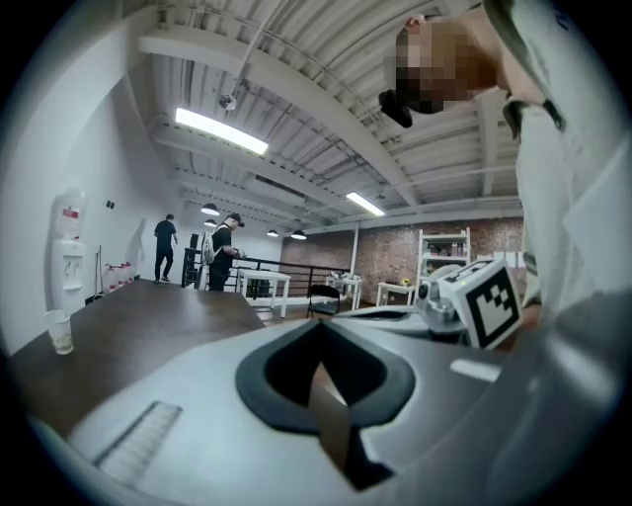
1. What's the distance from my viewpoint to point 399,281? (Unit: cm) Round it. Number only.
334
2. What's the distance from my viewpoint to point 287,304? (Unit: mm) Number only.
3170
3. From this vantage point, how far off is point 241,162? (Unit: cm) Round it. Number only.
232
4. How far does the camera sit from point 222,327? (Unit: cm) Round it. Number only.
50
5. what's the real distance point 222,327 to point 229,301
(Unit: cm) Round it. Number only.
36
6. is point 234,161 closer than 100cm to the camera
no
